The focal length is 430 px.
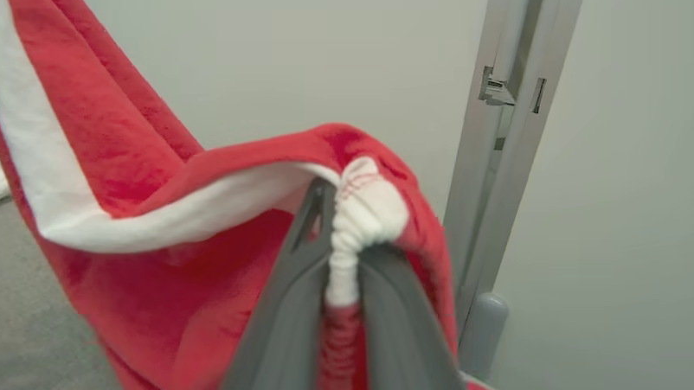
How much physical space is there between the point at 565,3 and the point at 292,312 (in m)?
0.419

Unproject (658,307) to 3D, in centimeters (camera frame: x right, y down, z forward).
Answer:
(30.5, 10.9, 43.9)

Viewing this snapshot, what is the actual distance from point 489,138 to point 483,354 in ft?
0.906

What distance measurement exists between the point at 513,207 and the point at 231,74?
16.01 inches

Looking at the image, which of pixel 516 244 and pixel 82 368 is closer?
pixel 82 368

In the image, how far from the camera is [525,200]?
0.464 meters

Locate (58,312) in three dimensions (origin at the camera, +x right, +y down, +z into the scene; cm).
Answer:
(-18.1, 7.4, 26.6)

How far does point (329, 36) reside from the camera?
497 millimetres

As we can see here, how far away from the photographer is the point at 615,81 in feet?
1.261

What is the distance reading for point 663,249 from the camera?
417 mm

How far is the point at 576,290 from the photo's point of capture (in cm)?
47.3

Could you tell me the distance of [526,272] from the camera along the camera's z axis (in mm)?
493

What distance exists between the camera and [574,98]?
0.406 m

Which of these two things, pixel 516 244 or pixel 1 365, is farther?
pixel 516 244

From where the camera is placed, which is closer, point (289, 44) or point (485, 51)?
point (485, 51)

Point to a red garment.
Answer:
(118, 128)

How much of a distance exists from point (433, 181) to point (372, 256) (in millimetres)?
436

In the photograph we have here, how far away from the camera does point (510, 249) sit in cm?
49.2
